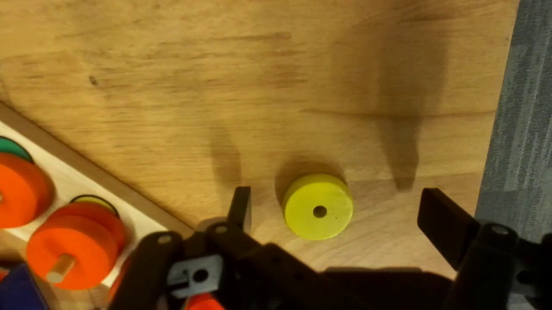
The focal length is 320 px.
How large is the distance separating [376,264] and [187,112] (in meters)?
0.14

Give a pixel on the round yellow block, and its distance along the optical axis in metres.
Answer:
(308, 217), 0.162 metres

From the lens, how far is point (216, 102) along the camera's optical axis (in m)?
0.15

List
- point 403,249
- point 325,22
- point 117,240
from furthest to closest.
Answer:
point 403,249
point 117,240
point 325,22

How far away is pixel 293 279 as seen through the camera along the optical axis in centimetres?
8.3

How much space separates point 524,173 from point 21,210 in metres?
1.47

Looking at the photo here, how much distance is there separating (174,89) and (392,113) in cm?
10.4

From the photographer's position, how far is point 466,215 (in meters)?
0.13

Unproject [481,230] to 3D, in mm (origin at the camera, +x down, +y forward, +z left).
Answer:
(27, 116, -75)

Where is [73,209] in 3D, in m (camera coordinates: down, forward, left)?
(0.025, 0.148, 0.095)

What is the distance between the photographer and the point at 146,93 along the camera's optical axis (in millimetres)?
145

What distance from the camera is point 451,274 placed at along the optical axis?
196 mm

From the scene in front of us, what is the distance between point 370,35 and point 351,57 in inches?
0.46

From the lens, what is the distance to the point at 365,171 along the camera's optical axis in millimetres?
166

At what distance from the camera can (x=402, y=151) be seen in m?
0.16

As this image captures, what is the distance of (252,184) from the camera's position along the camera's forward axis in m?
0.17

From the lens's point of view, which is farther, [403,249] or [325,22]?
[403,249]

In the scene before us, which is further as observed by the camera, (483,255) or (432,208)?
(432,208)
